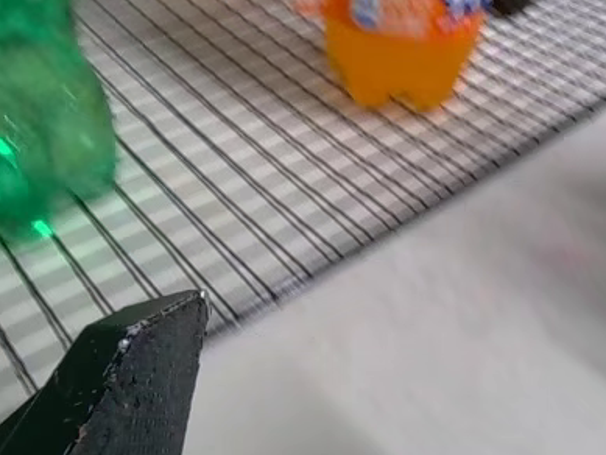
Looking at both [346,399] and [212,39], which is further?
[212,39]

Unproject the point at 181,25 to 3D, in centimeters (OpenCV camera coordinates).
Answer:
(-5.5, -9.2, 29.2)

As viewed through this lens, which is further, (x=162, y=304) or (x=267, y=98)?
(x=267, y=98)

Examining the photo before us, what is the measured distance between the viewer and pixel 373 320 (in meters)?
0.169

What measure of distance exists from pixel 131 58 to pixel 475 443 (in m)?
0.212

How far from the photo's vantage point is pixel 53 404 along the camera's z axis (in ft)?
0.215

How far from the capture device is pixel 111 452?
67 mm

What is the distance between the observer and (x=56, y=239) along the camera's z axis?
194 mm

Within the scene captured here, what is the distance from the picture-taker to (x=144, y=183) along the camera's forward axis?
0.701ft

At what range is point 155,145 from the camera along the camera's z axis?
228 millimetres

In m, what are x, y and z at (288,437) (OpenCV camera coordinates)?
(-0.003, 0.050, 0.144)

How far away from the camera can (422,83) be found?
232 mm

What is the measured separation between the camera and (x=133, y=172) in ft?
0.715

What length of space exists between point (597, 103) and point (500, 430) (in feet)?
0.545

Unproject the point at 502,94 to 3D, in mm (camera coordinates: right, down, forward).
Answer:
(84, -56, 254)

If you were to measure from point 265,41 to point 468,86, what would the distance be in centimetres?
9.3

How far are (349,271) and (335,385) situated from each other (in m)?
0.039

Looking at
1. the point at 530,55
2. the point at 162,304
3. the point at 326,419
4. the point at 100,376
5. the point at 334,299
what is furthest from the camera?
the point at 530,55

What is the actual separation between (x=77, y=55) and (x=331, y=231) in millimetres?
88

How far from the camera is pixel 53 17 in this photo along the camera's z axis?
16.3cm

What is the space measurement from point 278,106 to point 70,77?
87mm

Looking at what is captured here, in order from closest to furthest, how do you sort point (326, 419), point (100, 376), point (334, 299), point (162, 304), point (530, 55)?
point (100, 376), point (162, 304), point (326, 419), point (334, 299), point (530, 55)

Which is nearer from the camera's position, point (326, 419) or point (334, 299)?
point (326, 419)
